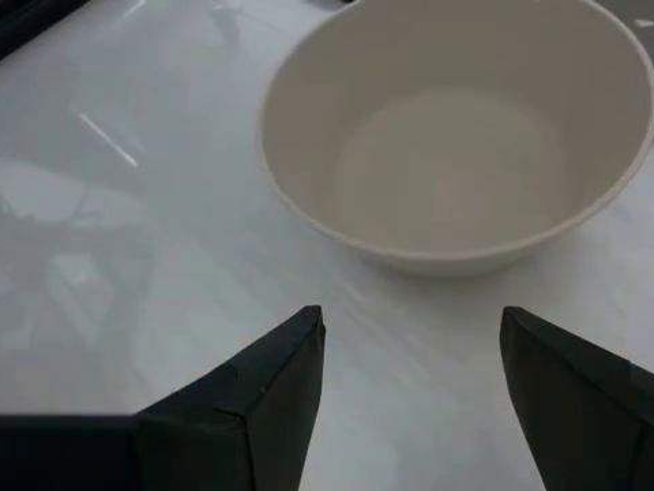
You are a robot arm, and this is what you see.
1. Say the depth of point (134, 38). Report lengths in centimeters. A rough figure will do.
40 centimeters
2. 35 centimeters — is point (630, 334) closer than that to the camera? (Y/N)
Y
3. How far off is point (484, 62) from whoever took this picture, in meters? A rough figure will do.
0.25 meters
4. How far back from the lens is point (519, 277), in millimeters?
205 millimeters
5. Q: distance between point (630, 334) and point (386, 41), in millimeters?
193 millimeters
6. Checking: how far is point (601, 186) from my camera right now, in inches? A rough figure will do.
7 inches
